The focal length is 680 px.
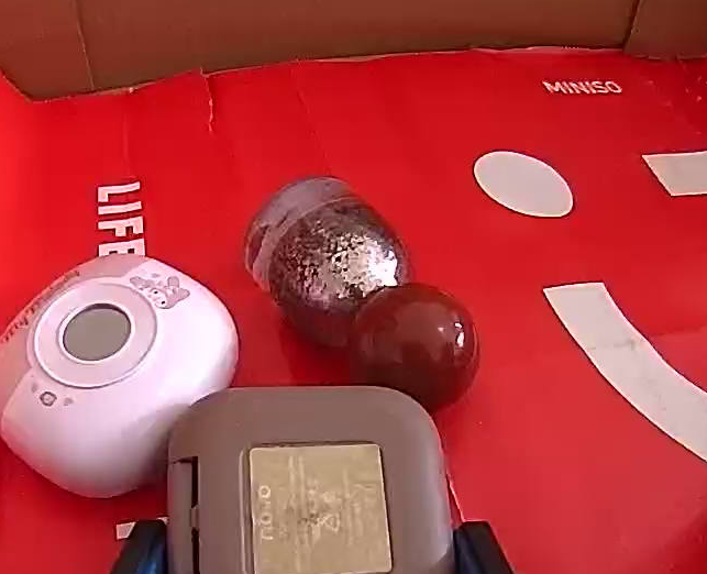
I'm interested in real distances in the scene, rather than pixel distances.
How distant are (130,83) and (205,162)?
5.6 cm

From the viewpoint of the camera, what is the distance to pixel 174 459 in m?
0.112

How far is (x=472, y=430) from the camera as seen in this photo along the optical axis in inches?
5.60

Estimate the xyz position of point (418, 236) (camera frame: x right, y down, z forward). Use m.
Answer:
(0.017, -0.014, 0.181)

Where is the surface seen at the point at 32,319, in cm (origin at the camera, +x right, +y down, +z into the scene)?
(-6.4, 0.5, 12.4)

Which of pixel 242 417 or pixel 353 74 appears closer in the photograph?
pixel 242 417

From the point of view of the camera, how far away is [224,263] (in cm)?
17.1

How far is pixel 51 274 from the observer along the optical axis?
164mm

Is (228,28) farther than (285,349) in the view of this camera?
Yes

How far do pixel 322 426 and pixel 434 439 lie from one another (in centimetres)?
2.1

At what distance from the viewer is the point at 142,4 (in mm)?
205

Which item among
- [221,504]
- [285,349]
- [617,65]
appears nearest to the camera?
[221,504]

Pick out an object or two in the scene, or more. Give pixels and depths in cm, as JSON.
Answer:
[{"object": "grey square case", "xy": [307, 523], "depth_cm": 10.4}, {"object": "white round-cornered gadget", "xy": [112, 375], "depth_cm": 12.0}]

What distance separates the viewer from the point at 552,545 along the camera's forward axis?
12.6 centimetres

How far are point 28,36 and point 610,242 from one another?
7.72 inches

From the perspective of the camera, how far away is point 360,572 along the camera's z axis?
100 mm

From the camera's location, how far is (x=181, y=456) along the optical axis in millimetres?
112

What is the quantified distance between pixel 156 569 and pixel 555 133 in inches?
7.45
